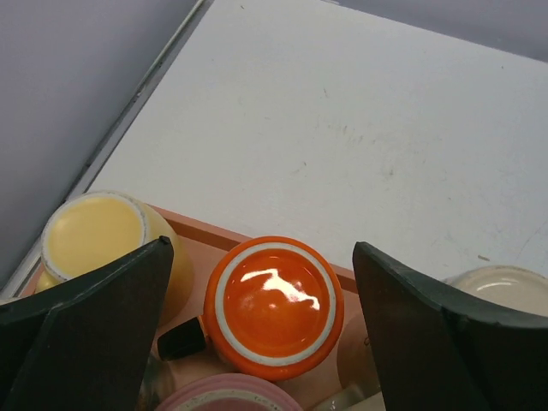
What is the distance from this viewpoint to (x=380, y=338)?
0.113 meters

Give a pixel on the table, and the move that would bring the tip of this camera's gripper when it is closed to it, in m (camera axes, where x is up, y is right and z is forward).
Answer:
(342,112), offset (0.135, 0.091, 0.259)

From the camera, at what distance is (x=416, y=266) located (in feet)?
1.053

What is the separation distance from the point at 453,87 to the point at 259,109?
0.896 ft

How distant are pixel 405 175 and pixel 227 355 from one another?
0.931 ft

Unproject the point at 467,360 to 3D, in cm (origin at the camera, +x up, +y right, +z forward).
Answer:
(-2.8, 3.6, 6.2)

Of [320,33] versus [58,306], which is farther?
[320,33]

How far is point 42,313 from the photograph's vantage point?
71 mm

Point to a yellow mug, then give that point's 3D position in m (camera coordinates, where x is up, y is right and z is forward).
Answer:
[94, 231], at (-0.012, -0.095, 0.179)

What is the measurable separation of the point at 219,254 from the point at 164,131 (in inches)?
6.37

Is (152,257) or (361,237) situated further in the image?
(361,237)

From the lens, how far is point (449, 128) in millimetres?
416

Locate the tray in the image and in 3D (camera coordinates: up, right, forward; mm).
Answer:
(201,229), at (-17, -59, 282)

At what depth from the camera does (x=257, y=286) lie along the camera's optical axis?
19.6 cm

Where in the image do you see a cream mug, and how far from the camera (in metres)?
[506, 287], 0.151 metres

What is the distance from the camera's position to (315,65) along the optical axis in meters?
0.445

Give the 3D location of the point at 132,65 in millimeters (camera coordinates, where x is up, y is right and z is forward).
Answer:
(178, -173, 412)

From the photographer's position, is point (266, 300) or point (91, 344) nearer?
point (91, 344)

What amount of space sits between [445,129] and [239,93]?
258mm

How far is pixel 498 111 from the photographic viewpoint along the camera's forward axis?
17.36 inches

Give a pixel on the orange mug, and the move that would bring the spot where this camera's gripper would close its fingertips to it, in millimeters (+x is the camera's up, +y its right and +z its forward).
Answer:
(274, 304), offset (-37, 6, 43)

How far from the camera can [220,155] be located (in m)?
0.358
